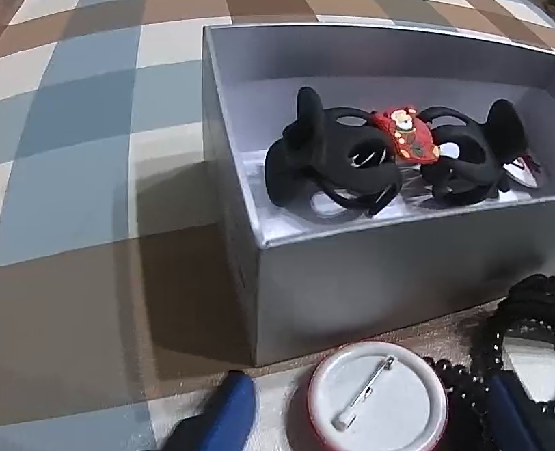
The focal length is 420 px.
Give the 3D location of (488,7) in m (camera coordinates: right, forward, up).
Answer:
(0.218, 0.385, 0.255)

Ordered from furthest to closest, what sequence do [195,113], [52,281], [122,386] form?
1. [195,113]
2. [52,281]
3. [122,386]

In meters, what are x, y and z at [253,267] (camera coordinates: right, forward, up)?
(-0.005, 0.089, -0.009)

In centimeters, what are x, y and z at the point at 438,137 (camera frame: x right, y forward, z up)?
(6.6, 16.5, 3.9)

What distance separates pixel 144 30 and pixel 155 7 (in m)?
0.043

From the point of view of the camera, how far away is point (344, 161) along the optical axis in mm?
149

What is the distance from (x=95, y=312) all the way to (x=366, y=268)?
96 mm

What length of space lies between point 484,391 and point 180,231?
4.84 inches

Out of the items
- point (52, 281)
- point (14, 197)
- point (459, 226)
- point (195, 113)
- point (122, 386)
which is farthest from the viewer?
point (195, 113)

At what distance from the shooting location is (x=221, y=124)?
0.351 ft

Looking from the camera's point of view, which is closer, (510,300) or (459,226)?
(459,226)

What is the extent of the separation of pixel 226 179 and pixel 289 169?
0.053 metres

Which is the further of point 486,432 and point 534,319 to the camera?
point 534,319

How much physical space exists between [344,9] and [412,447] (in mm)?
317

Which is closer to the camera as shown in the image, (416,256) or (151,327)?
(416,256)

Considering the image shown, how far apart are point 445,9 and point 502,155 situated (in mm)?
266

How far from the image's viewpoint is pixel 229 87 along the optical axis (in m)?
0.156

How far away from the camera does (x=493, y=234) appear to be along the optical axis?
0.102 m

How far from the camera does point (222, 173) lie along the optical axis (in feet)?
0.392

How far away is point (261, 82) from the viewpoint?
0.158 metres

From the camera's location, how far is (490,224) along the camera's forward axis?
0.097 m

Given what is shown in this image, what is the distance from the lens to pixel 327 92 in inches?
6.64

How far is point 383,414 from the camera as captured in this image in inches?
4.29
